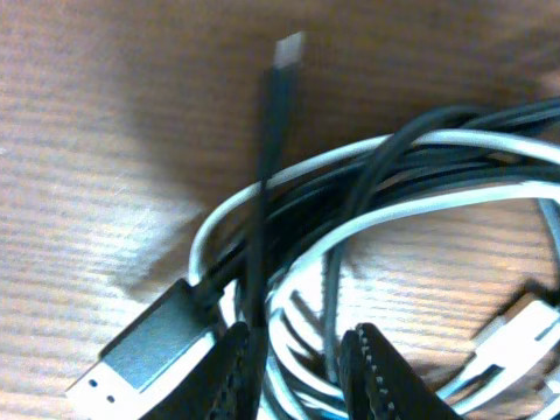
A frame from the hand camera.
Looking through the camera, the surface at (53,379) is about 12.9cm away.
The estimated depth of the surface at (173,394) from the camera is 6.2cm.
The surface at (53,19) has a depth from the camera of 9.1cm.
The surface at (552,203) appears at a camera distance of 10.1cm.
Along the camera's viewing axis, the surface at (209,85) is 9.6cm out.
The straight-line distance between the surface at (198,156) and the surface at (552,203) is 9.9cm.
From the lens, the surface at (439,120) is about 9.3cm away.
